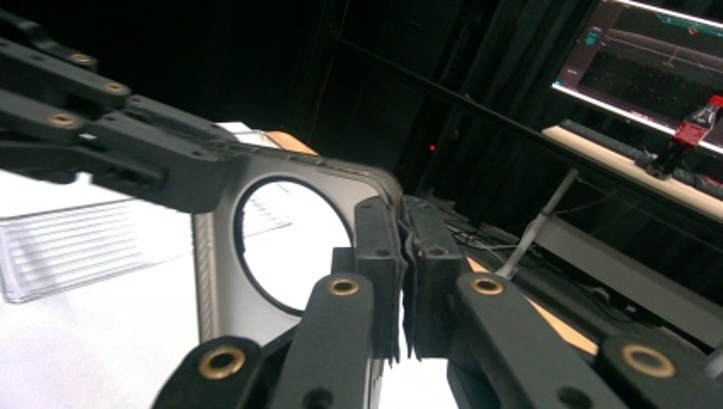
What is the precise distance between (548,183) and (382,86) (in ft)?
3.456

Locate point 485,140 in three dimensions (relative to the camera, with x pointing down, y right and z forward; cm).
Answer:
(-35.5, 69.4, 206.7)

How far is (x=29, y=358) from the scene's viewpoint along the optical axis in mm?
226

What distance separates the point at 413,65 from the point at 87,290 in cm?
142.7

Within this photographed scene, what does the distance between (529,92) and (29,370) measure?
6.836ft

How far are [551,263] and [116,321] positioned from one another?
2.084 meters

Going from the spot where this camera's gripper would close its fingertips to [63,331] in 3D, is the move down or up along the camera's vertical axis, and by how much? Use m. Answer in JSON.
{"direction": "down", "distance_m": 0.078}

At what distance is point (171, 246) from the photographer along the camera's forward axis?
33.9cm

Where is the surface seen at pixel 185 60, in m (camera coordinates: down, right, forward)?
(-0.424, -0.518, 1.086)

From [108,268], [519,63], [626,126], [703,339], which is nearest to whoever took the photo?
[108,268]

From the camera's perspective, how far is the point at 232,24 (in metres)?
1.123

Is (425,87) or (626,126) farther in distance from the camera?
(626,126)

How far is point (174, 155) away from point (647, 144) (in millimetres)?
1921

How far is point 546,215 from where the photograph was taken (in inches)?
61.41

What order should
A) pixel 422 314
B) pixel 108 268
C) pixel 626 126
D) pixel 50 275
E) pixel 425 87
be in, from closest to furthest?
pixel 422 314
pixel 50 275
pixel 108 268
pixel 425 87
pixel 626 126

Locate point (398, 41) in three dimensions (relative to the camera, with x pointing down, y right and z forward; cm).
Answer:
(-65.7, 15.1, 149.4)

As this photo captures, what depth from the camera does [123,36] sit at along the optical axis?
37.28 inches

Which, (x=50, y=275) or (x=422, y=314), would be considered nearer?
(x=422, y=314)

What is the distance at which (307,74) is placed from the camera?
1.378 meters

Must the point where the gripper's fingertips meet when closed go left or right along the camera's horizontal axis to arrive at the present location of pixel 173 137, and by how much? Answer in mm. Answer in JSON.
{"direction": "left", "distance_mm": 71}

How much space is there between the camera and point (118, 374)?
0.234 m

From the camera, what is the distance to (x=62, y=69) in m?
0.133

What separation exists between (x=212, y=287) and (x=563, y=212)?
1909 mm

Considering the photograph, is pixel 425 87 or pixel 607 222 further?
pixel 607 222

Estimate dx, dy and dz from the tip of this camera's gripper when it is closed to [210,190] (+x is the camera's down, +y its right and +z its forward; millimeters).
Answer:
(-11, -60, 13)

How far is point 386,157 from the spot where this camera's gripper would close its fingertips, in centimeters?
157.2

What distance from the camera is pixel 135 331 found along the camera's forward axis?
0.861 feet
